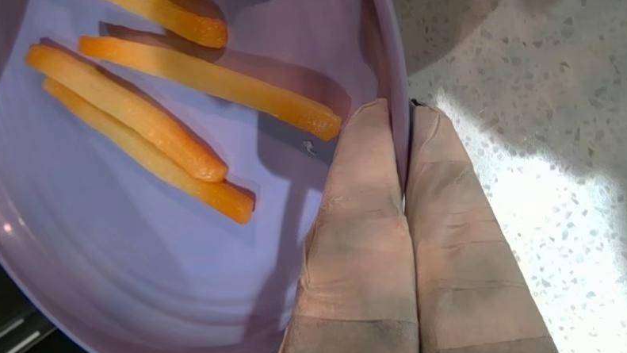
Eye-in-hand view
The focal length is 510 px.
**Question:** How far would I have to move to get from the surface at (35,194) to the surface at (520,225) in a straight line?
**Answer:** 19.1cm

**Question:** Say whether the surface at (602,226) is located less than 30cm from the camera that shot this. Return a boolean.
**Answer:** true

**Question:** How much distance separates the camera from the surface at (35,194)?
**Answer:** 19.1cm

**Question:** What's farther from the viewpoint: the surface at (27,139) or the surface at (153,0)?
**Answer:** the surface at (27,139)

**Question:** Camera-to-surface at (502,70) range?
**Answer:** 19.5cm

